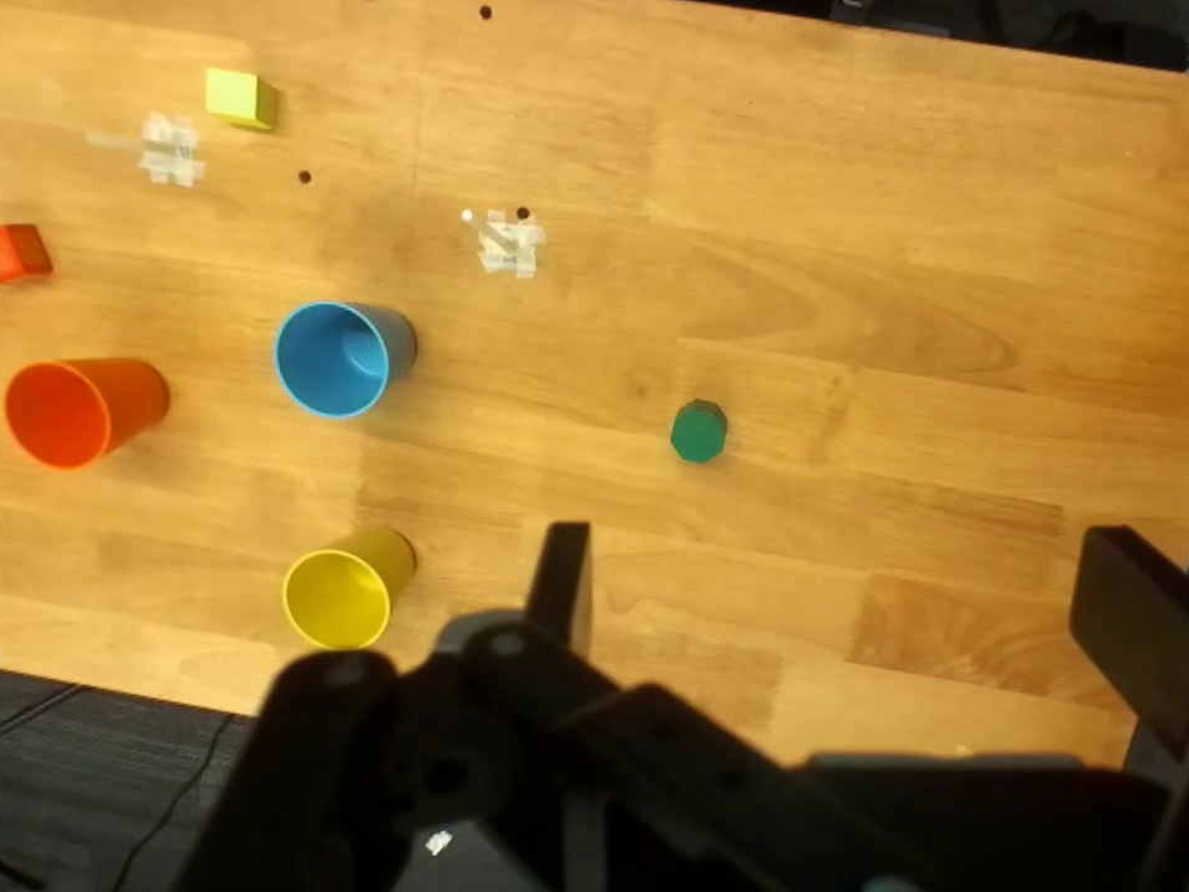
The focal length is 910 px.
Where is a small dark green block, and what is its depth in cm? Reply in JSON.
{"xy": [700, 432], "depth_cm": 63.7}
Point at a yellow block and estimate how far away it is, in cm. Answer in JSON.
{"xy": [238, 99], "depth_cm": 61.1}
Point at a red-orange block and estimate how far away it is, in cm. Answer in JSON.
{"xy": [8, 253], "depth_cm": 65.0}
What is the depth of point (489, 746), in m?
0.114
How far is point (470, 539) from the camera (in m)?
0.714
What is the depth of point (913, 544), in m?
0.684
